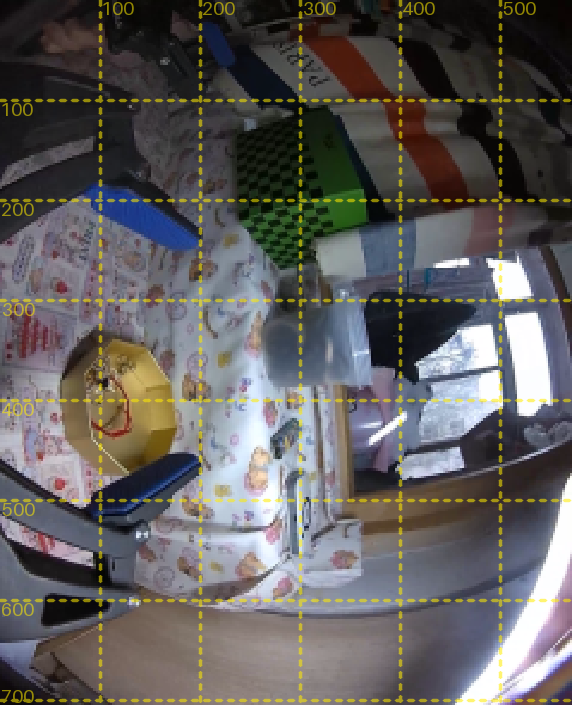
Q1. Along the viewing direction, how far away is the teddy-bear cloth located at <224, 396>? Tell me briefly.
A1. About 25.2 centimetres.

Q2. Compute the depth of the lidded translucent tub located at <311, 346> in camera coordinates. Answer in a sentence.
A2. The lidded translucent tub located at <311, 346> sits about 25.7 centimetres away.

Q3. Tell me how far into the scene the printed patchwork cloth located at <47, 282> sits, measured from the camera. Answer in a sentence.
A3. It's about 17.0 centimetres away.

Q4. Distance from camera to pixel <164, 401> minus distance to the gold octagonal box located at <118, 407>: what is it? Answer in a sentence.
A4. It's 4.1 centimetres deeper.

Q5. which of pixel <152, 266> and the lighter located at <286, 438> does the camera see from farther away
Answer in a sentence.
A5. Pixel <152, 266>, it's more distant.

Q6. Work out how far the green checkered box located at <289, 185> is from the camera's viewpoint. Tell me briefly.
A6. 24.3 centimetres from the camera.

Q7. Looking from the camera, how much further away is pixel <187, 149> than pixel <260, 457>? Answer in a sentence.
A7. Pixel <187, 149> is 11.1 centimetres farther back.

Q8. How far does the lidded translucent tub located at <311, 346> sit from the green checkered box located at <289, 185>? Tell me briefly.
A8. Looks like 17.0 centimetres.

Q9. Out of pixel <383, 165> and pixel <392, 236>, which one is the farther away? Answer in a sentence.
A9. I think pixel <383, 165>.

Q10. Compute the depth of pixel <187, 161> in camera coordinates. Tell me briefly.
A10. Somewhere near 33.7 centimetres.

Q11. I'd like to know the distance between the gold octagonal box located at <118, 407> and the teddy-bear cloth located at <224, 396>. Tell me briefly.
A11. About 11.2 centimetres apart.

